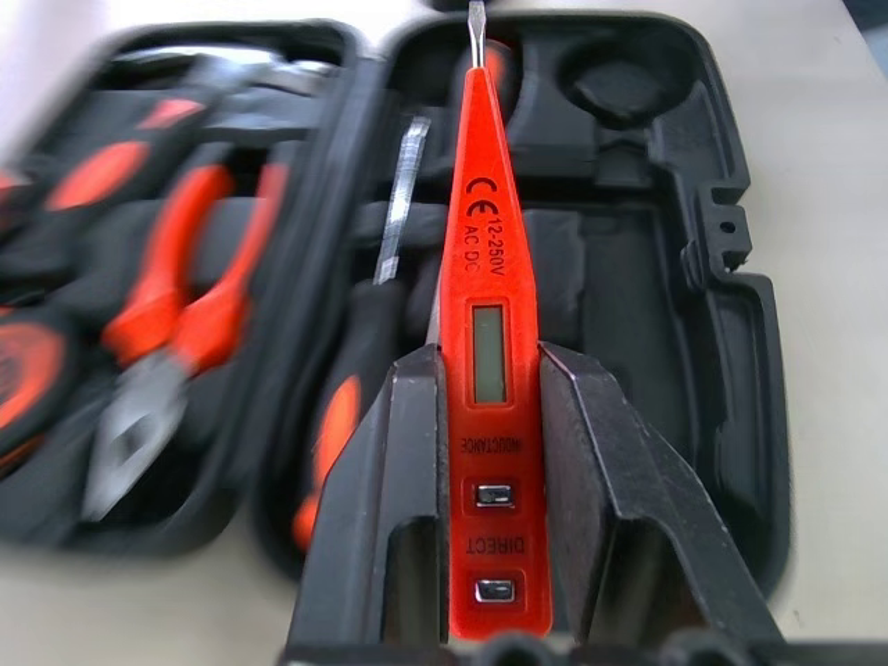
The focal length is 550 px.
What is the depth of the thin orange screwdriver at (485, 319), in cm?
9.3
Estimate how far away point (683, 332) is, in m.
0.177
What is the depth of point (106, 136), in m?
0.231
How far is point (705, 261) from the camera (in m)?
0.166
